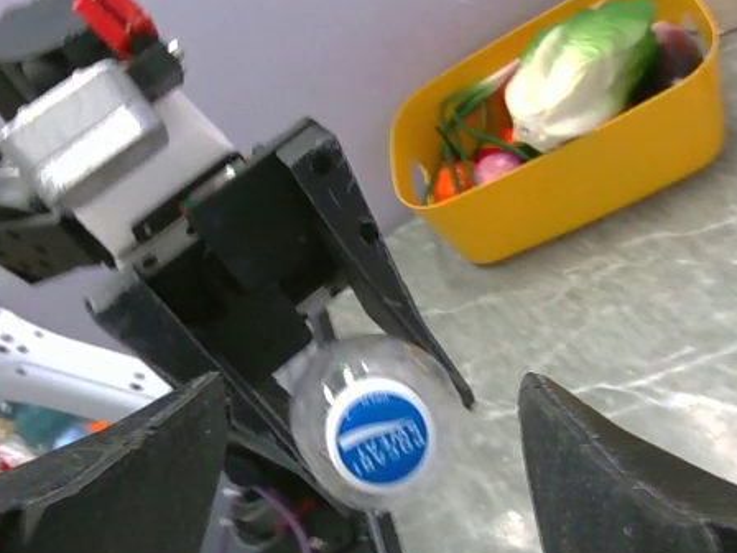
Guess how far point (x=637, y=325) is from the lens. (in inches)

21.4

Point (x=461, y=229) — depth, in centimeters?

62.8

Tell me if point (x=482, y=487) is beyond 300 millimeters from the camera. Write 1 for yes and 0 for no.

1

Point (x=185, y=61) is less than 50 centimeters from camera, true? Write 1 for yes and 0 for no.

0

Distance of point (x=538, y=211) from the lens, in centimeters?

60.4

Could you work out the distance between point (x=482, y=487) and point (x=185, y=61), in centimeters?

50.7

